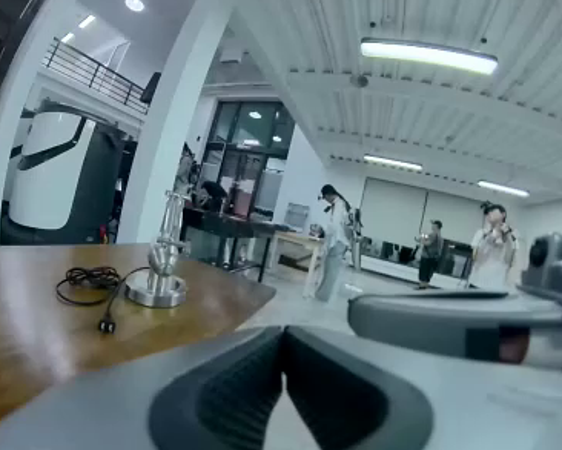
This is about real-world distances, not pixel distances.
est. distance point x=102, y=226 to point x=375, y=111 ... 3.56 m
depth reading for point x=161, y=195 ... 1.45 m
Euclidean distance point x=295, y=300 to point x=194, y=326 ... 2.44 m
distance camera to point x=102, y=226 ... 1.46 m
viewer distance to point x=376, y=72 ... 2.23 m
distance from camera to point x=194, y=326 ... 0.45 m
greater camera distance (point x=191, y=69, point x=295, y=300) ... point x=295, y=300
